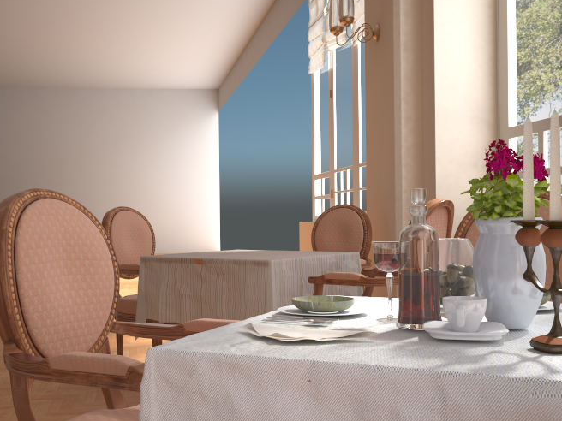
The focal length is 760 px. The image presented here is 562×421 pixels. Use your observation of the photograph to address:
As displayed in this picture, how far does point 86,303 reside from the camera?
1.66 m

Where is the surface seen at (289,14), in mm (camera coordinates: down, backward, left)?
(-2572, -10059, -112)

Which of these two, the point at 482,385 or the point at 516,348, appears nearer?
the point at 482,385

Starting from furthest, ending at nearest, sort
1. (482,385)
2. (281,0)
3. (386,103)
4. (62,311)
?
(281,0) → (386,103) → (62,311) → (482,385)

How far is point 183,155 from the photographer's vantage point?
1841 centimetres

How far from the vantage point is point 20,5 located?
10918 mm

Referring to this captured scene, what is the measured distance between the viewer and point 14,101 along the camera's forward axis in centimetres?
1765

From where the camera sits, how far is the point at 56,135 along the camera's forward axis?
1783 centimetres

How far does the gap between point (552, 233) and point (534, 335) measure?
212 millimetres

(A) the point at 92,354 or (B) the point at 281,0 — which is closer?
(A) the point at 92,354

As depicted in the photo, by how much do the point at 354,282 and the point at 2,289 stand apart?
1913 mm

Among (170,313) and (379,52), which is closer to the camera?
(170,313)

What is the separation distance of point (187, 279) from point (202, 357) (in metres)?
2.47

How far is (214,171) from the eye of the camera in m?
18.5

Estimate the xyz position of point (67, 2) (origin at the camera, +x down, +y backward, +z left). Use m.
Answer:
(-3.01, -10.83, 3.09)

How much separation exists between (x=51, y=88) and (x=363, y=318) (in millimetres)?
17655

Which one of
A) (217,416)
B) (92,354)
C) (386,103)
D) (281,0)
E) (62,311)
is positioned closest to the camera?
(217,416)

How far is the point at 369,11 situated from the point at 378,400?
411 cm

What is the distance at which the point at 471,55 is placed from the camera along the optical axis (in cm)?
419

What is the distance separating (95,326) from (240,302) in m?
1.65

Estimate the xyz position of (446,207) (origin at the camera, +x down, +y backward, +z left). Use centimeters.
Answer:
(-1, -325, -69)

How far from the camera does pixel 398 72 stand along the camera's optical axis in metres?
4.31

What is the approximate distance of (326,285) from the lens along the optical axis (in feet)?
11.8
